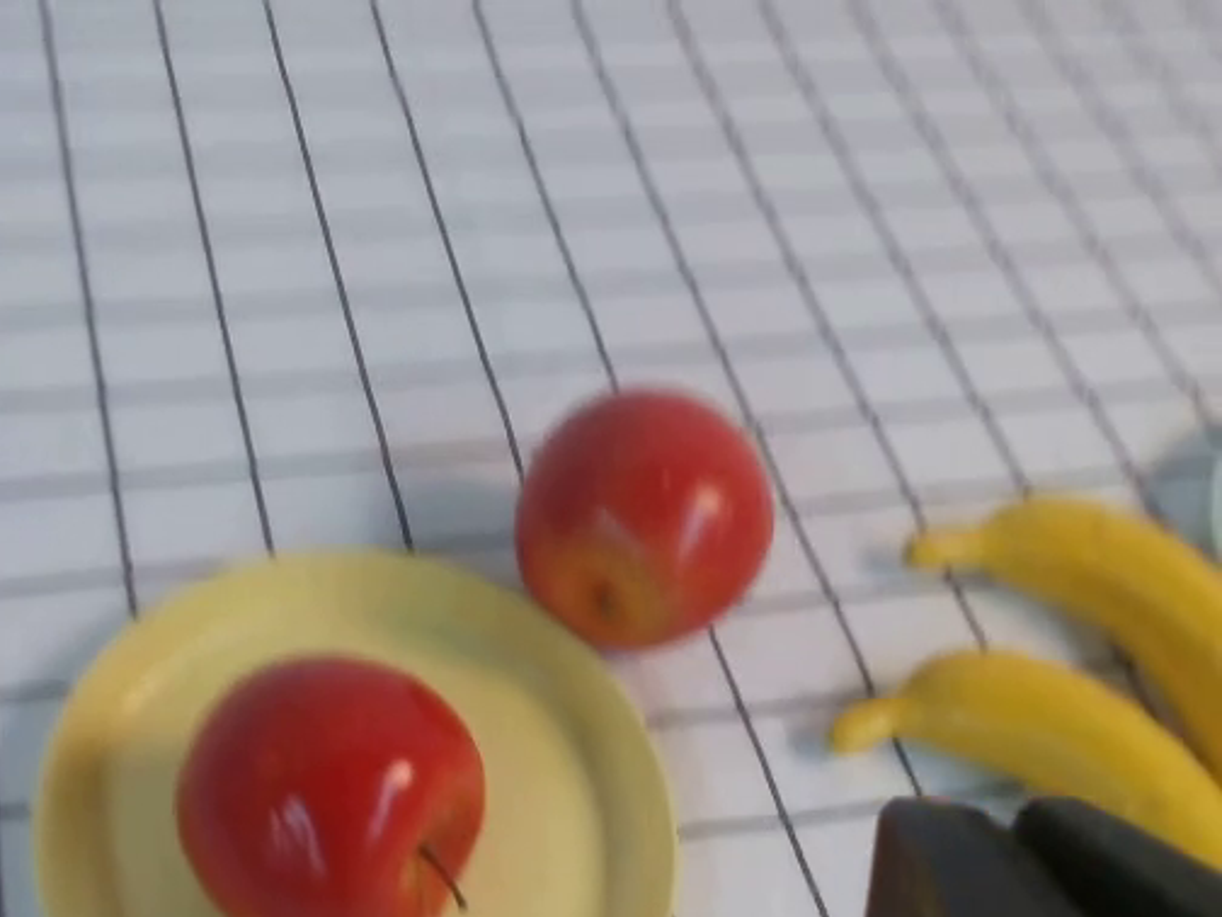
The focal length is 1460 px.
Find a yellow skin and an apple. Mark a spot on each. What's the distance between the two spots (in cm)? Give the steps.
Yellow skin: at (1014, 714), depth ≈ 45.2 cm
Apple: at (330, 787), depth ≈ 36.3 cm
Offset across the image ≈ 20.4 cm
Depth offset = 45.2 − 36.3 = 8.9 cm
Total distance = √(offset across the image² + depth offset²) = √(20.4² + 8.9²) = 22.3 cm
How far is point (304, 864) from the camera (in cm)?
35.2
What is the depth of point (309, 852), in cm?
35.3
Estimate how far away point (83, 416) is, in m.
0.525
